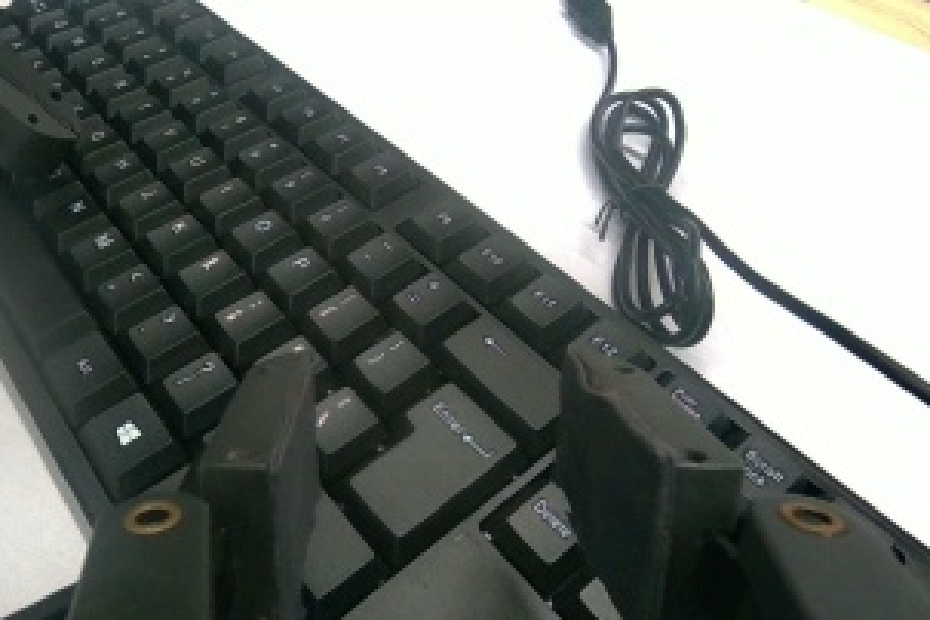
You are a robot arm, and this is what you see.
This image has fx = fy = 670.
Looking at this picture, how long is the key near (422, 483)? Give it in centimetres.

about 3.4 cm

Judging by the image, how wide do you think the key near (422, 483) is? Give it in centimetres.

about 1.9 cm

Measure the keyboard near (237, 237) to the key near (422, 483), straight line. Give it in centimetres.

about 8.8 cm

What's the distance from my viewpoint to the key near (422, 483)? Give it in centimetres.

about 13.7 cm

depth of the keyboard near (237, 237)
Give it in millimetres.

about 182 mm

